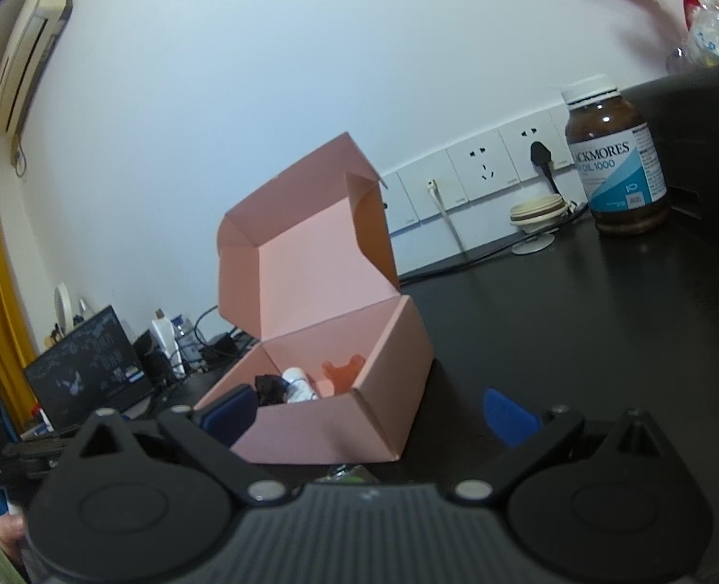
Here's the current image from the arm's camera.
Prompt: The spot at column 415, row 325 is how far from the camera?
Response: 26.1 centimetres

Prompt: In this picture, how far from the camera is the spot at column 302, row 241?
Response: 35.0 centimetres

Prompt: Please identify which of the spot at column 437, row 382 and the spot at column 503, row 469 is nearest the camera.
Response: the spot at column 503, row 469

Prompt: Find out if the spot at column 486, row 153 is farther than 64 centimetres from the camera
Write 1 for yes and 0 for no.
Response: 0

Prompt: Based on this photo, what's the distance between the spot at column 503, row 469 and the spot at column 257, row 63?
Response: 69.6 centimetres

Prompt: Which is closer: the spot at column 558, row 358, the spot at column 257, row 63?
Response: the spot at column 558, row 358

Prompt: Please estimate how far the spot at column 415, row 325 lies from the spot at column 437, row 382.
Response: 4.6 centimetres

